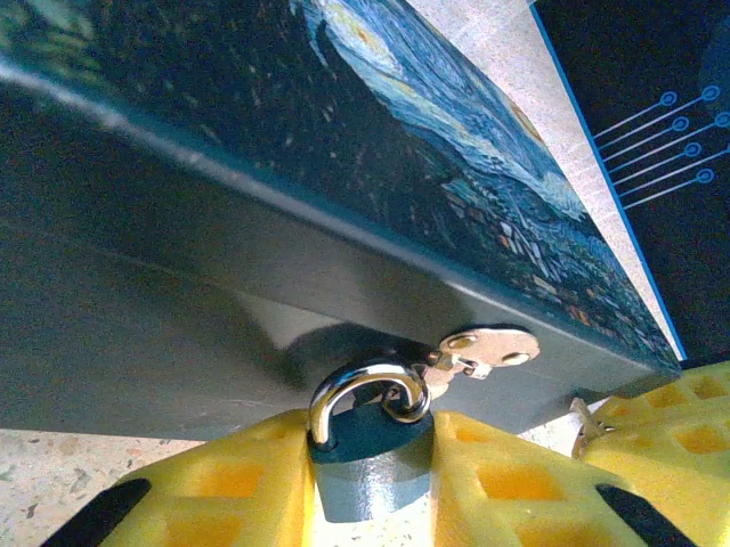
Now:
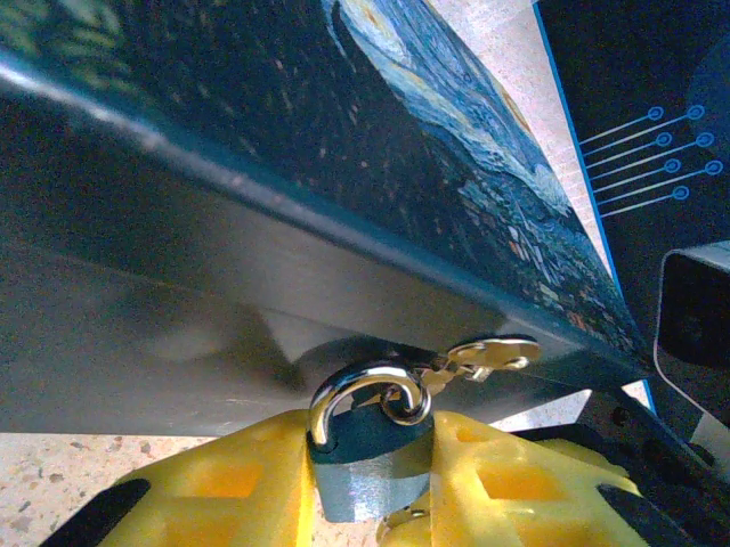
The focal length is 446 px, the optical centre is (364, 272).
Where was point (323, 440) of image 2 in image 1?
moved
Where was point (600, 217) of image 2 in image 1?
[623, 209]
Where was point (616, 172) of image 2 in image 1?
[635, 162]
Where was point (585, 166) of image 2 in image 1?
[602, 160]
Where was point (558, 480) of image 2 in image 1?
on the gripper
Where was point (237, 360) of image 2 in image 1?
moved
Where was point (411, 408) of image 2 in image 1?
moved
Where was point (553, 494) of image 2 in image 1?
on the gripper
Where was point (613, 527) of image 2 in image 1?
on the gripper
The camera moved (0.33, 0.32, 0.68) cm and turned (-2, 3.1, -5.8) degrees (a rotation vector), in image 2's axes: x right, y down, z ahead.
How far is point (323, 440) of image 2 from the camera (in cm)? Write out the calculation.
In image 1: it moved, so can't triangulate
Estimated depth ≈ 7.9 cm
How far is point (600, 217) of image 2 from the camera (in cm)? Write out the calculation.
In image 1: (623, 209)
Lens distortion: small
With the camera's turn undone = (623, 209) rotated by (2, -3.1, 5.8) degrees = (598, 220)
Parallax in y = 220 - 217 = 3 px, too small to triangulate
Estimated depth ≈ 62.5 cm
